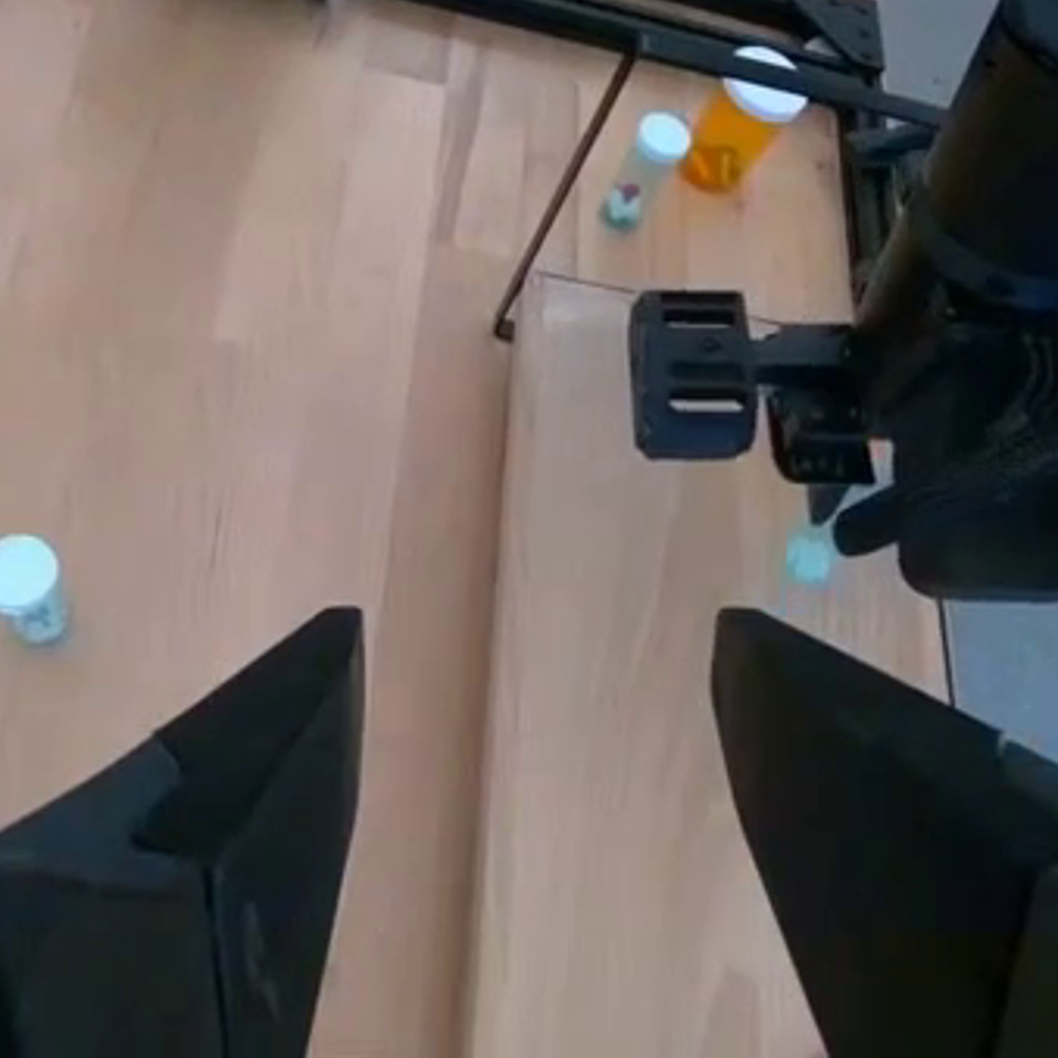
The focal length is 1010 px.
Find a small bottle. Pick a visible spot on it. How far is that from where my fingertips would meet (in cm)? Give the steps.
Where the fingertips would meet: at (532, 655), depth ~ 10.9 cm
Small bottle: at (663, 142), depth ~ 49.6 cm
Ahead = object depth - fingertip depth = 49.6 - 10.9 = 38.7 cm
Right of the fingertips ~ 10.3 cm
Down from the fingertips ~ -18.7 cm
Total distance = sqrt(ahead**2 + right**2 + down**2) = sqrt(38.7**2 + 10.3**2 + (-18.7)**2) = 44.2 cm
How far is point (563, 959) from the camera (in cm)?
34.9
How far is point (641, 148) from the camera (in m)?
0.501
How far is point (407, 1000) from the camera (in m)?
0.374
